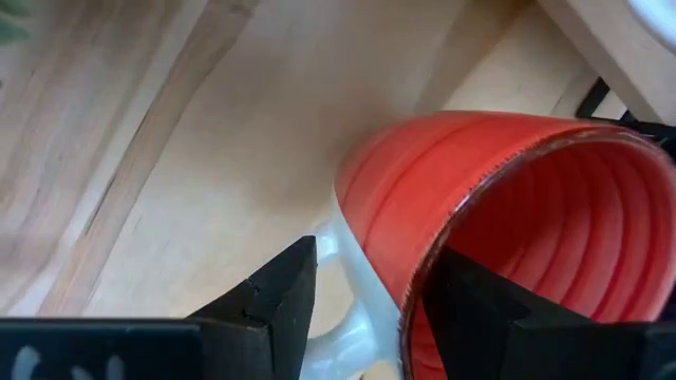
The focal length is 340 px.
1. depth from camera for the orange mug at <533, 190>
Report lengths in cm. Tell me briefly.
Depth: 12.6 centimetres.
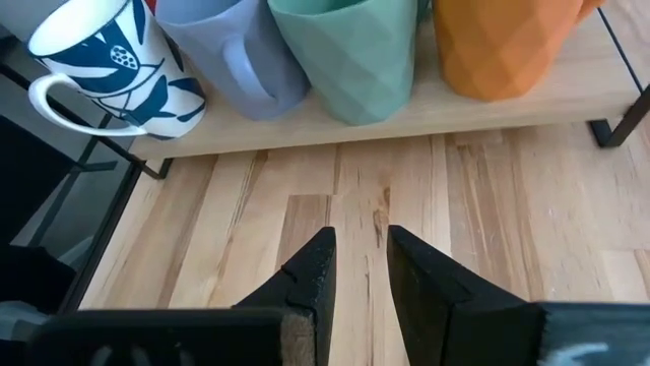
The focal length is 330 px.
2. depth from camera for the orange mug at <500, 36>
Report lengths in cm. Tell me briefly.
Depth: 17.9 centimetres.
